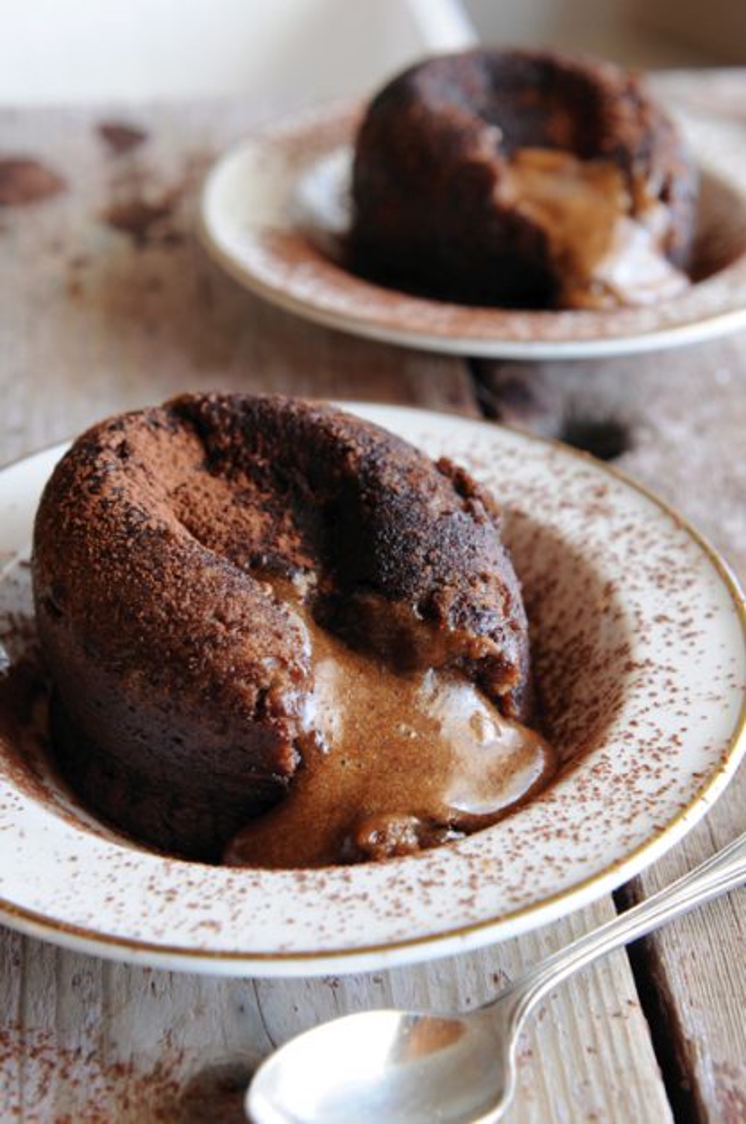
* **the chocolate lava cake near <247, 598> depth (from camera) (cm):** 32.0
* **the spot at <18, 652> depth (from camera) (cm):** 35.6
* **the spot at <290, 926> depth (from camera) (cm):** 28.3
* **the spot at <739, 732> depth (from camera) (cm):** 31.3
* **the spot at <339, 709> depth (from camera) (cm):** 32.2
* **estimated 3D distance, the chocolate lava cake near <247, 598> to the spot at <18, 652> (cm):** 5.4
